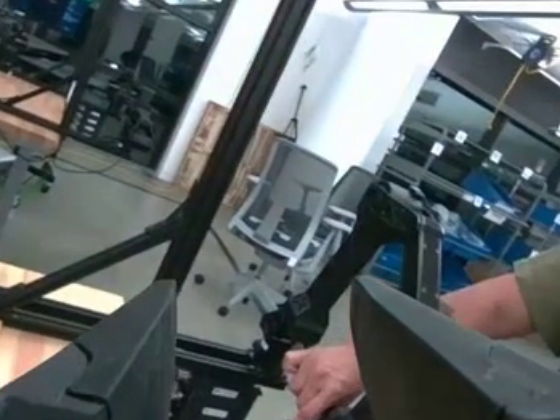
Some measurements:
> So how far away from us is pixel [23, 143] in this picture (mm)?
That's 1771 mm.
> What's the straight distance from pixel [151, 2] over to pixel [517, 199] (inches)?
Best guess: 163.6 in.
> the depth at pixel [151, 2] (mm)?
I'd estimate 4860 mm.
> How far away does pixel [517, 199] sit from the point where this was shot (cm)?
The depth is 558.7 cm.
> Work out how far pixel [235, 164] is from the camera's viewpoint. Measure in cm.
The camera is 74.9 cm from pixel [235, 164].
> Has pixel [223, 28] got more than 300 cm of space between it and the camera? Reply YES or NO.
YES
